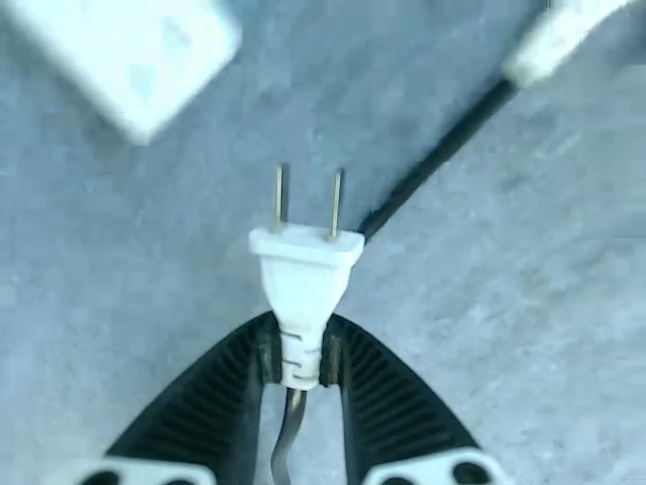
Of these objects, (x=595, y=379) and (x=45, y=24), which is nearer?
(x=45, y=24)

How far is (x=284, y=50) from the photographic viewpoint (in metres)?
0.113

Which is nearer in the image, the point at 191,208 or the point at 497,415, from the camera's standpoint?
the point at 191,208

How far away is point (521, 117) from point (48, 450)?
0.199m

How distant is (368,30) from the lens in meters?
0.111

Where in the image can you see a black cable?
(435, 163)

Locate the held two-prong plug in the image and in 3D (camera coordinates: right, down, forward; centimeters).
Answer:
(303, 272), at (-0.7, 0.7, 10.9)

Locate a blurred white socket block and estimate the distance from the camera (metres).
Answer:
(130,51), 0.097 metres

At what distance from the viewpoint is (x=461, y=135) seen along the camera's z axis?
0.401ft

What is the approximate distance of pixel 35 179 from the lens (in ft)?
0.421

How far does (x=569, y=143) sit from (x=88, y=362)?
16.5 cm

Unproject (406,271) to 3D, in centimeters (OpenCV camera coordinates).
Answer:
(2.2, 0.9, 14.1)

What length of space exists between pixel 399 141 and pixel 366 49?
25 mm

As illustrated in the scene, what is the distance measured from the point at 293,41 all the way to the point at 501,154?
6.2 centimetres

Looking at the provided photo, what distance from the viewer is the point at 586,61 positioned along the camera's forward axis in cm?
11.4

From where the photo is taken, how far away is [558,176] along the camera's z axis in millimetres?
127

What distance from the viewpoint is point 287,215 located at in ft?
0.430

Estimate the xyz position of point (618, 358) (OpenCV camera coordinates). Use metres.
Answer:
(0.095, 0.039, 0.153)

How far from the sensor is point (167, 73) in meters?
0.099
